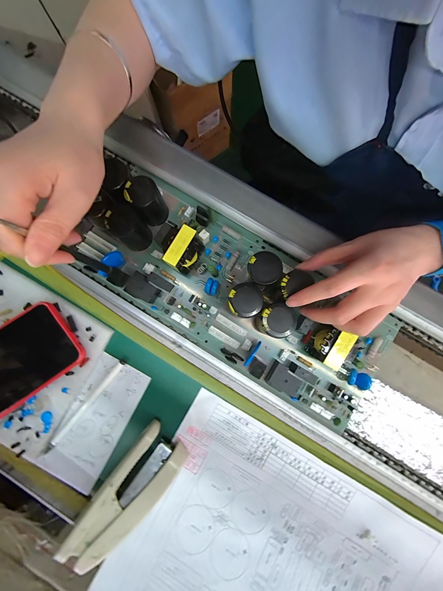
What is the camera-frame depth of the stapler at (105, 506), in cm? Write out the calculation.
Edge pixels: (178, 440), (75, 574)
Real size across the line of sight ≈ 16.0 cm
Size in pixels = √((178 - 75)² + (574 - 440)²) = 169 px
Focal length ≈ 240 px
Depth = focal length × real size / size in pixels = 240 × 16.0 / 169 = 22.7 cm
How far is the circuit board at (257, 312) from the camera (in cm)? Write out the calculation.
Edge pixels: (104, 155), (396, 336)
Real size across the line of sight ≈ 37.3 cm
Size in pixels = √((396 - 104)² + (336 - 155)²) = 344 px
Depth = focal length × real size / size in pixels = 240 × 37.3 / 344 = 26.0 cm
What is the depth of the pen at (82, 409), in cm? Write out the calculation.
Edge pixels: (123, 360), (42, 453)
Real size across the line of sight ≈ 13.3 cm
Size in pixels = √((123 - 42)² + (453 - 360)²) = 123 px
Depth = focal length × real size / size in pixels = 240 × 13.3 / 123 = 26.0 cm
